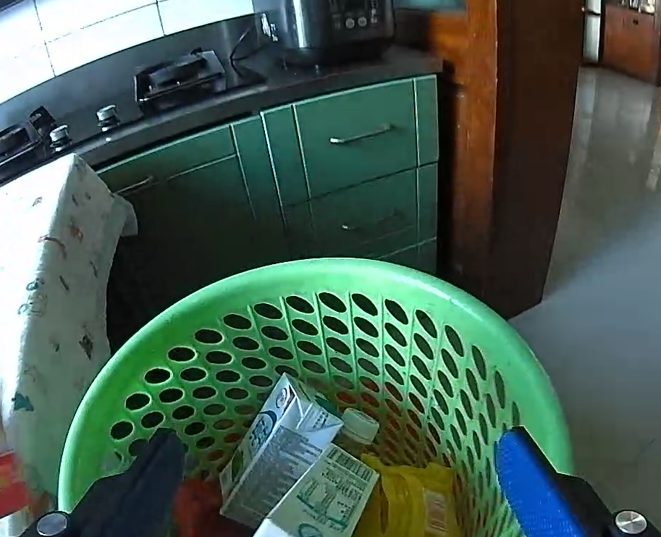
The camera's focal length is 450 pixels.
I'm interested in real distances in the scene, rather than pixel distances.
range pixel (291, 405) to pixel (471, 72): 817 mm
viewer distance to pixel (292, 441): 285 mm
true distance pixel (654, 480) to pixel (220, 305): 1090 mm
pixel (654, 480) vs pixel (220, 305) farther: pixel (654, 480)
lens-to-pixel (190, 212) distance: 823 mm
